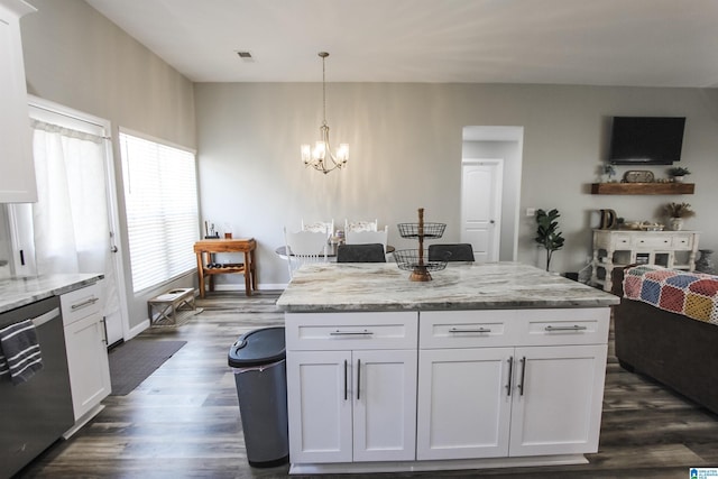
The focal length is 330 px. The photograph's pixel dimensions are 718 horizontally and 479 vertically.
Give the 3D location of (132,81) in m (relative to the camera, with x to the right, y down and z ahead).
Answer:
(-2.31, -1.62, 3.36)

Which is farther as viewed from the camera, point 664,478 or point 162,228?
point 162,228

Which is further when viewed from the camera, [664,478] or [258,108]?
[258,108]

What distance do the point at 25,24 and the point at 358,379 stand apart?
3.14m

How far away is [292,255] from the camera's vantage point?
393 centimetres

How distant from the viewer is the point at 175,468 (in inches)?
67.1

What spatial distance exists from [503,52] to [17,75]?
4.12 metres

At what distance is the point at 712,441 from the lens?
1855 millimetres

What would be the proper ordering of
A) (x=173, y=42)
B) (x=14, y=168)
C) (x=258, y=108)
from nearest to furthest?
(x=14, y=168), (x=173, y=42), (x=258, y=108)

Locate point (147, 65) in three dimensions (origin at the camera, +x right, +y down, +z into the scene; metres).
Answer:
(-2.32, -1.91, 3.61)

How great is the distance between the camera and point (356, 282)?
1.85 meters

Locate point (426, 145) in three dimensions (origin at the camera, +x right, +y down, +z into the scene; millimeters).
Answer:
(980, -1360, 4746)

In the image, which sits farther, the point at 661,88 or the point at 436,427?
the point at 661,88

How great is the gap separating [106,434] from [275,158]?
365 centimetres

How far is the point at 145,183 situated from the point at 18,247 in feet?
5.02

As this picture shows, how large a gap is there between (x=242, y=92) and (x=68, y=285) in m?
3.63

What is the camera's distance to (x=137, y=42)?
3418mm

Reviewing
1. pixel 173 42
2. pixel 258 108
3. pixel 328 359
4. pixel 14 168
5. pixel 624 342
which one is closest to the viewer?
pixel 328 359

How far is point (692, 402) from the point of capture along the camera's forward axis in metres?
2.21

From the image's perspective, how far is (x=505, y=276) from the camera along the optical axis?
1939 mm

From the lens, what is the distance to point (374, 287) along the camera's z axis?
1724mm

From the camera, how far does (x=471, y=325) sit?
152cm

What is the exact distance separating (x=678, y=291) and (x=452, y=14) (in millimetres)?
2725
